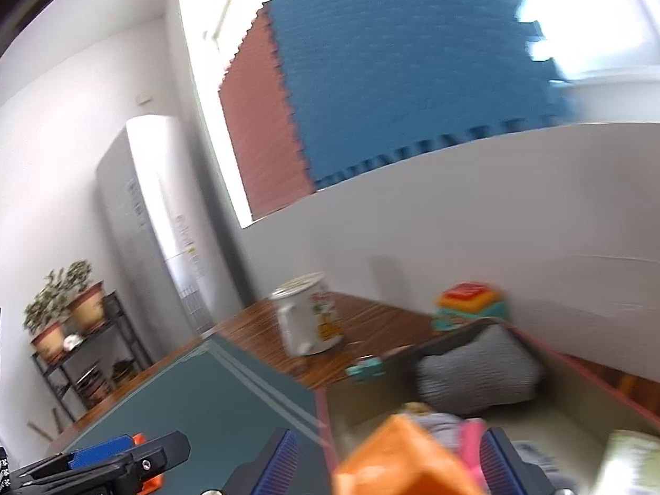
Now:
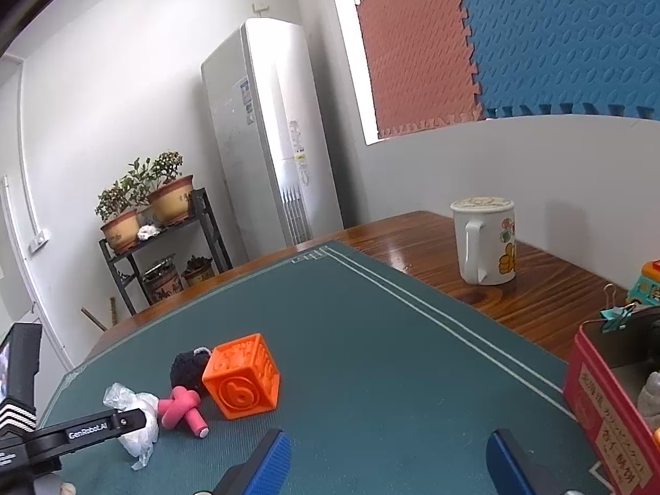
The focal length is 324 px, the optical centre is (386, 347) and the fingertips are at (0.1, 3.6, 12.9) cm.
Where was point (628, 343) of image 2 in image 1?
[392, 387]
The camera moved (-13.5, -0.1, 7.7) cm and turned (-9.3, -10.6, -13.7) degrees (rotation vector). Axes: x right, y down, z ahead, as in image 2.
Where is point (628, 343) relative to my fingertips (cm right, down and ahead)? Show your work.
In image 1: (392, 387)
Lens distortion: too large to triangulate
Depth by eye ≈ 20.5 cm
Right of the camera ≈ 19.2 cm
Down from the camera ≈ -0.3 cm
Offset = (right, down, depth) − fingertips = (19.2, -0.3, 20.5) − (0.1, 3.6, 12.9) = (19.1, -3.9, 7.6) cm
Between the fingers? no
